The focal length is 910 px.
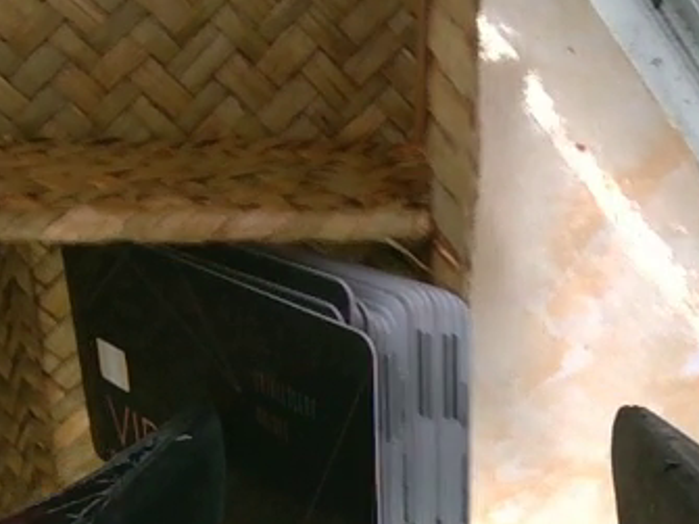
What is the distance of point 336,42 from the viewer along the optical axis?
173 mm

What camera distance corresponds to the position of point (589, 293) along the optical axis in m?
0.19

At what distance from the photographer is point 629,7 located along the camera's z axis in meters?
0.18

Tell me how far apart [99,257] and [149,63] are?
0.128 feet

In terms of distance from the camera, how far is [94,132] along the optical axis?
17.9 cm

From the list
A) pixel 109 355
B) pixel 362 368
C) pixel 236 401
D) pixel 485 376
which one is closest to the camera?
pixel 362 368

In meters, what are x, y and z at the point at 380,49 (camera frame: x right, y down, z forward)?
(0.006, -0.040, 0.174)

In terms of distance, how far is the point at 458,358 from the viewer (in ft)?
0.41

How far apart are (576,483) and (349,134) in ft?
0.31

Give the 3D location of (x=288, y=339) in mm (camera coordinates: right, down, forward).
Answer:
(-8, 11, 131)

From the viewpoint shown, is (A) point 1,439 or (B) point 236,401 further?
(A) point 1,439

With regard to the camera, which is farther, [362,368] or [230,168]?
[230,168]

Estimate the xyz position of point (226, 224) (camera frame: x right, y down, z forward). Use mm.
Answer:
(-16, -5, 123)

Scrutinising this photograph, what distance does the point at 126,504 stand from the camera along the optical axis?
0.10 metres

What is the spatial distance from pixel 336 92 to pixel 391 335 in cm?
6.9

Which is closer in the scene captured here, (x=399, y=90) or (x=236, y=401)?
(x=236, y=401)

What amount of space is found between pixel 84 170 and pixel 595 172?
98 millimetres

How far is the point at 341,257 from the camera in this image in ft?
0.44

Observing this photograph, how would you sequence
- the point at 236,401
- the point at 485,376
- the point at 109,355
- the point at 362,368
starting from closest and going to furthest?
the point at 362,368
the point at 236,401
the point at 109,355
the point at 485,376

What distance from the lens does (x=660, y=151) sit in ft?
0.59

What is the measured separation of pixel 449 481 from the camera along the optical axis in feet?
0.43

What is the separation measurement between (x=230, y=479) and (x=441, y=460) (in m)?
0.04
